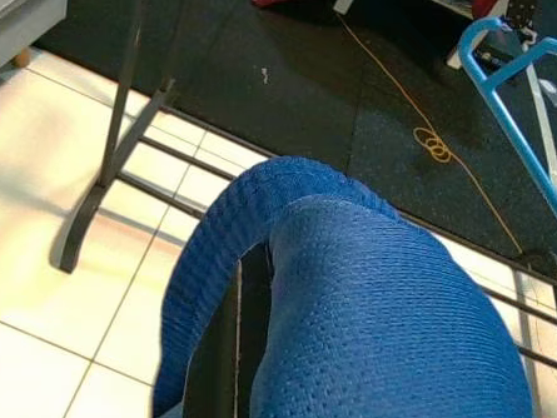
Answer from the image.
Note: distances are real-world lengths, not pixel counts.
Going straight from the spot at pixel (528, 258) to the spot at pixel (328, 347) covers 142.3 centimeters.
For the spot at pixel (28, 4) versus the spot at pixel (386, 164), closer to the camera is the spot at pixel (28, 4).
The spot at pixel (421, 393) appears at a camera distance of 6.6 centimeters.
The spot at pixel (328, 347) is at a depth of 6.7 centimeters.
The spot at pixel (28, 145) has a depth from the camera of 94.5 centimeters.
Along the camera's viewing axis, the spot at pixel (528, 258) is 134.0 centimeters out.
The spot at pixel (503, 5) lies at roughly 145.1 centimeters from the camera.
